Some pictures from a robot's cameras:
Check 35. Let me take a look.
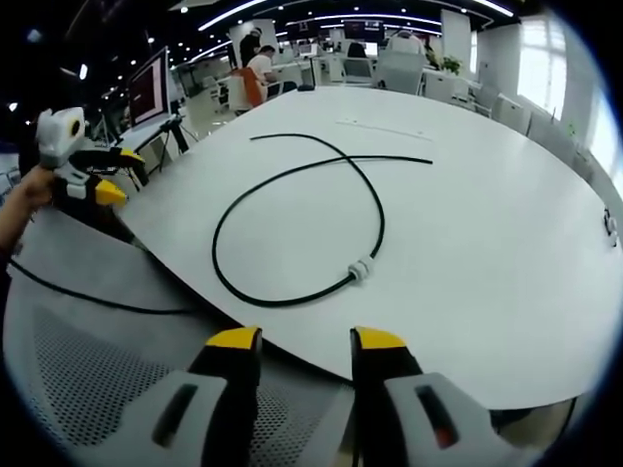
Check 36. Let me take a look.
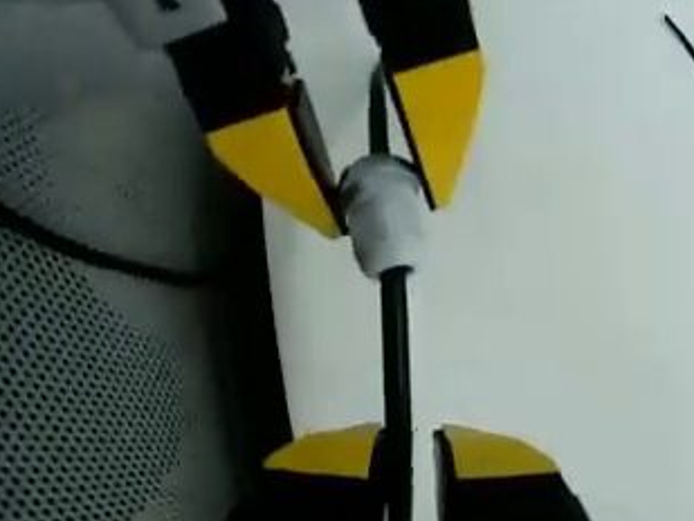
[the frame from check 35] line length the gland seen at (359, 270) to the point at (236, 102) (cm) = 287
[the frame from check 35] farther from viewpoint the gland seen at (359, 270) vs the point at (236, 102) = point at (236, 102)
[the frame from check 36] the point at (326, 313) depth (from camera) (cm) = 20
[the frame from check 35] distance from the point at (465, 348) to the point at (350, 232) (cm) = 22
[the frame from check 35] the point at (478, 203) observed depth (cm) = 30
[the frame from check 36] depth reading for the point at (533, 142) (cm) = 25
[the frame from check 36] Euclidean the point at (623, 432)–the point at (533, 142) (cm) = 17
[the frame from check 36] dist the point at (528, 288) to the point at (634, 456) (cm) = 11
